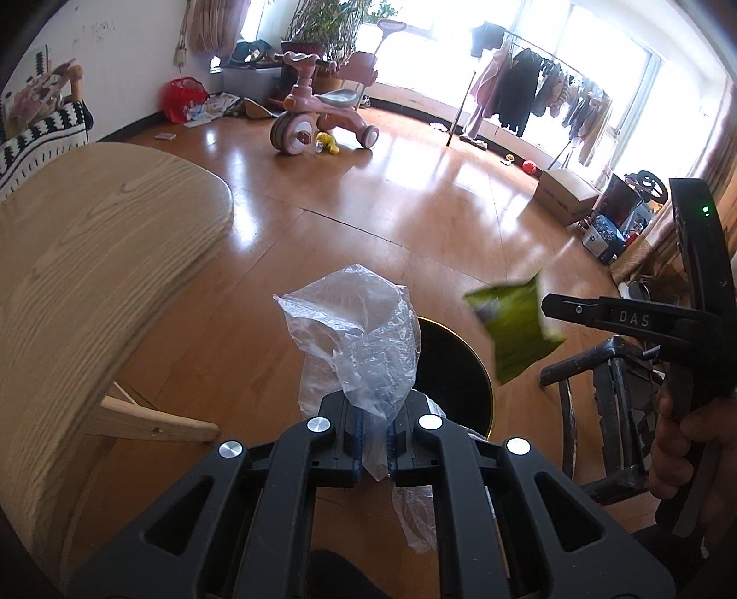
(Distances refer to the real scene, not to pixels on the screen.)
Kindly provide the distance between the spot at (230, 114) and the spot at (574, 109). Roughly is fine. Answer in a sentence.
The estimated distance from the spot at (574, 109) to the spot at (230, 114) is 2.7 m.

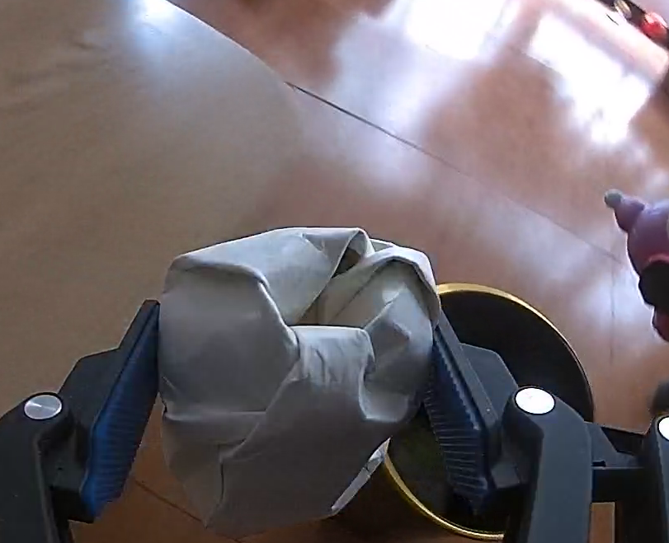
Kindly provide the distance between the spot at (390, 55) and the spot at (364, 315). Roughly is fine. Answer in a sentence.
The estimated distance from the spot at (364, 315) to the spot at (390, 55) is 1.2 m.

